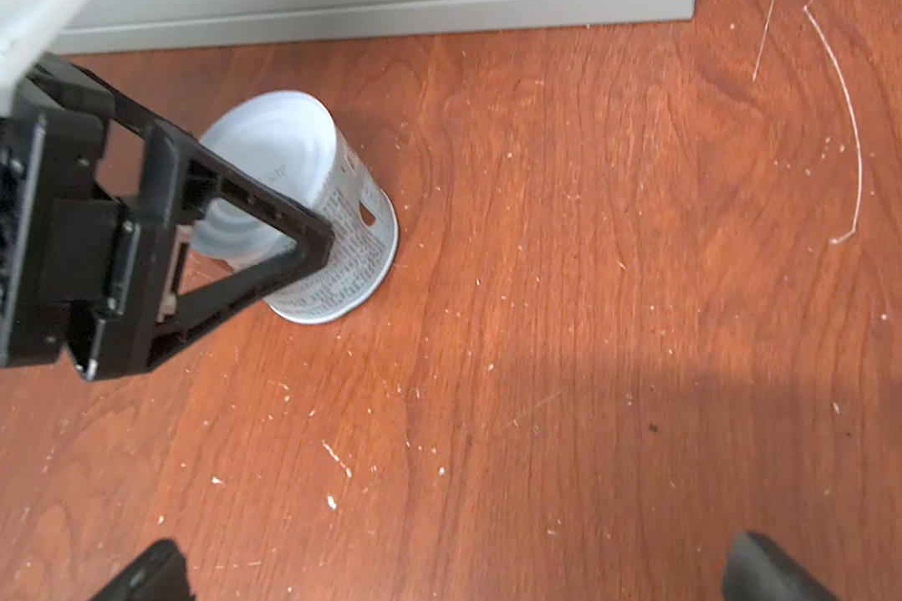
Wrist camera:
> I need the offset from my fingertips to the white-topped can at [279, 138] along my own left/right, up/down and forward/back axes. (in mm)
69 mm left, 20 mm up and 166 mm forward, relative to the hand.
